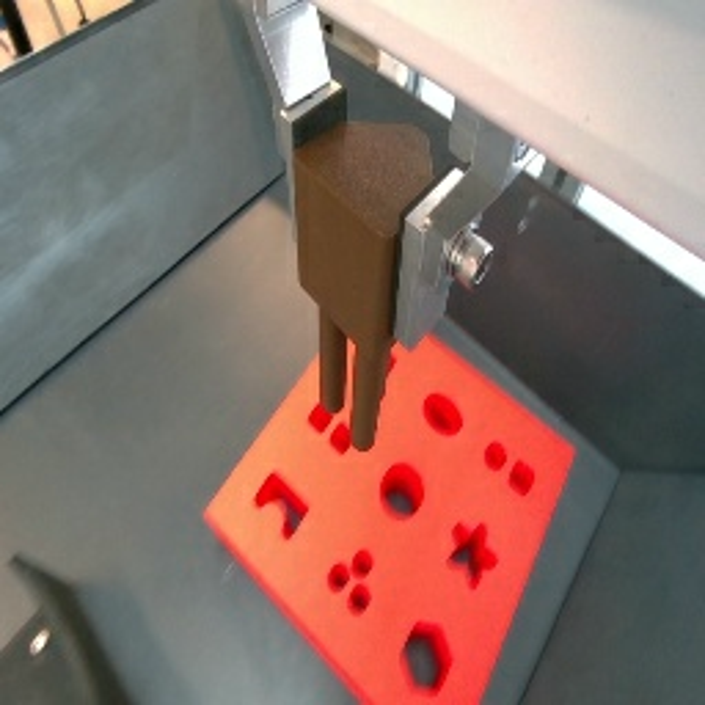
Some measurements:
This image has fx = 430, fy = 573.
The estimated depth of the prongs at (367, 397) from the camera is 15.8 cm.
Between the point at (436, 593) and the point at (59, 86), the lens is nearest to the point at (436, 593).
From the viewpoint of this photo, the point at (505, 618) is 32.3 cm away.
The range from the camera to the point at (417, 662) is 35.0 cm.
Taking depth into account, the prongs at (367, 397) and the point at (59, 86) are 48.0 cm apart.
In this photo, of the point at (172, 532) and the point at (326, 249), the one closer to the camera is the point at (326, 249).
The distance between the lens and the point at (419, 494) is 37.5 cm.
